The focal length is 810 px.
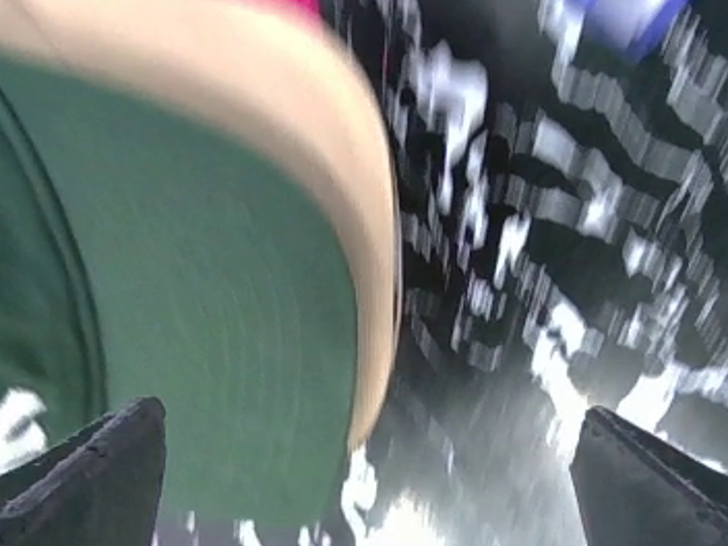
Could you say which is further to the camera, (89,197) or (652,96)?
(652,96)

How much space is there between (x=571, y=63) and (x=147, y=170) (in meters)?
0.163

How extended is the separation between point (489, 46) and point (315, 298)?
0.148 meters

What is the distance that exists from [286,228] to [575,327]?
138 millimetres

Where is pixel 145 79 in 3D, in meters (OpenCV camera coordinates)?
(-0.059, -0.052, 0.222)

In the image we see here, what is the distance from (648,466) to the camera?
0.108 metres

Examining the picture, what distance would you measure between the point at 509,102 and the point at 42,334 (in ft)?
0.621

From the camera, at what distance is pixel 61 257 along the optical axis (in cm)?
21.0

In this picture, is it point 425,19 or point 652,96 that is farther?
point 425,19

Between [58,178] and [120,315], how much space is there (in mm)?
39

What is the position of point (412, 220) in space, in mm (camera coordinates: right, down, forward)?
(20, -21, 338)

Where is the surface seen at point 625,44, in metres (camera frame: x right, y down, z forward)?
(0.087, -0.076, 0.273)

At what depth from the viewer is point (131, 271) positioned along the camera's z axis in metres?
0.214

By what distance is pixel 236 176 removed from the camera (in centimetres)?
21.3

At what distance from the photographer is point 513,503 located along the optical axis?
12.71 inches

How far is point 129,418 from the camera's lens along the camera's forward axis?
13.5 centimetres

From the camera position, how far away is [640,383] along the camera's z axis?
291mm

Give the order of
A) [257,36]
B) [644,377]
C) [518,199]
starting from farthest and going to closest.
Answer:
[518,199] → [644,377] → [257,36]

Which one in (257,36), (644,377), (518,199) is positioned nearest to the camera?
(257,36)

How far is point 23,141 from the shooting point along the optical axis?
20.8cm

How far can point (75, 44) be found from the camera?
0.733ft

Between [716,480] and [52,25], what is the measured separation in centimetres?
20.2

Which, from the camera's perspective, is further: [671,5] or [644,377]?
[644,377]
